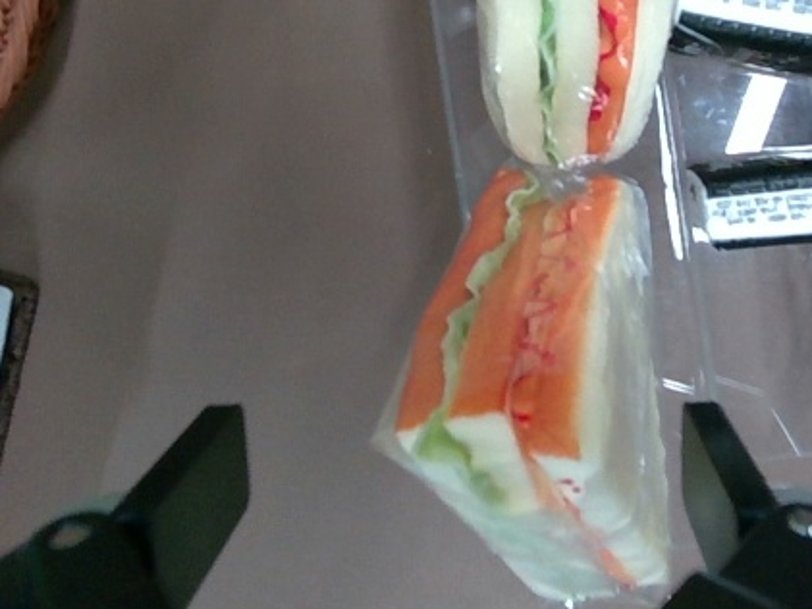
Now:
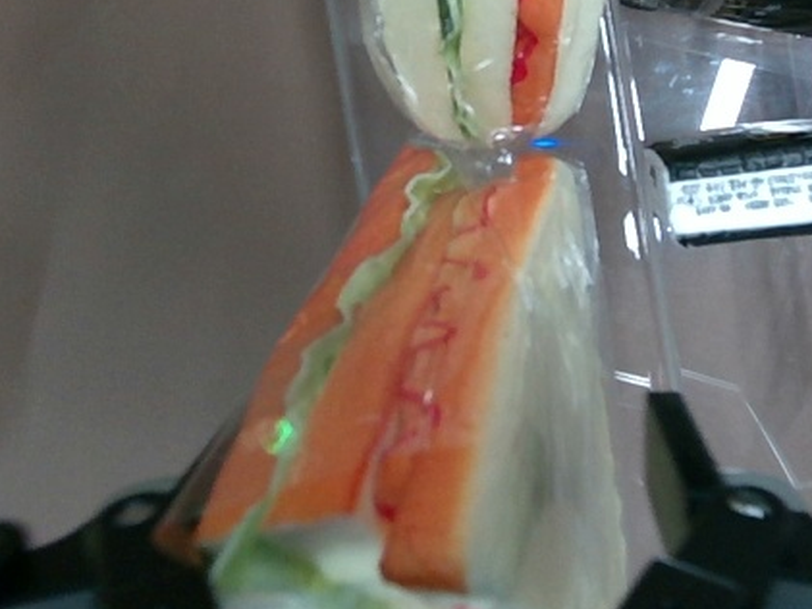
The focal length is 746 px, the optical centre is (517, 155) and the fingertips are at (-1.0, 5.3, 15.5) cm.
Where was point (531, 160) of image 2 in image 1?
[601, 181]
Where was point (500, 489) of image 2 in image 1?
[595, 405]
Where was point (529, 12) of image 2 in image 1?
[606, 71]
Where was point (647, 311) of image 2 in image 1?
[688, 302]
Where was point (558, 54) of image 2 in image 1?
[625, 102]
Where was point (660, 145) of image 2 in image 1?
[699, 167]
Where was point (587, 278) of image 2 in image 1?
[644, 271]
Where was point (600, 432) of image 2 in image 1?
[652, 392]
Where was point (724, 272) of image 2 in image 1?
[751, 273]
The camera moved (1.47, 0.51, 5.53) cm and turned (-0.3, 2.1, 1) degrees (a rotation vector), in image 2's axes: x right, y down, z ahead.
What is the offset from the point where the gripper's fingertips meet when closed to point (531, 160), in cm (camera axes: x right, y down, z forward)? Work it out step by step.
Match in image 1: (601, 181)
Lens distortion: small
Without the rotation = (601, 181) rotated by (0.3, -2.1, -1) degrees = (574, 176)
Shift in x = 574 - 531 = 43 px
Pixels from centre = 574 - 517 = 57 px
Depth = (focal length * move right - pixels from centre * move ahead) / shift = (746 * 1.47 - 57 * 5.53) / 43 = (1096.62 - 315.21) / 43 = 781.41 / 43 = 18.2 cm
Right of the camera = (x - centre x) * depth / focal length = (531 - 517) * 18.2 / 746 = 0.3 cm
Down from the camera = (y - centre y) * depth / focal length = (160 - 155) * 18.2 / 746 = 0.1 cm
Offset = (right, down, depth) - fingertips = (0.3, 0.1, 18.2) - (-1.0, 5.3, 15.5) = (1.3, -5.2, 2.7) cm
Is that point where the fingertips would close? no
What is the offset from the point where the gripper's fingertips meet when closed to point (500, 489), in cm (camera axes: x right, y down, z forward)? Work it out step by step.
Match in image 1: (595, 405)
Lens distortion: small
Without the rotation = (595, 405) rotated by (0.3, -2.1, -1) degrees = (572, 399)
Shift in y = 399 - 489 = -90 px
Pixels from centre = 399 - 155 = 244 px
Depth = (focal length * move down - pixels from centre * move ahead) / shift = (746 * 0.51 - 244 * 5.53) / (-90) = (380.46 - 1349.32) / (-90) = -968.86 / (-90) = 10.8 cm
Right of the camera = (x - centre x) * depth / focal length = (500 - 517) * 10.8 / 746 = -0.2 cm
Down from the camera = (y - centre y) * depth / focal length = (489 - 155) * 10.8 / 746 = 4.8 cm
Offset = (right, down, depth) - fingertips = (-0.2, 4.8, 10.8) - (-1.0, 5.3, 15.5) = (0.8, -0.5, -4.7) cm
Is that point where the fingertips would close? maybe
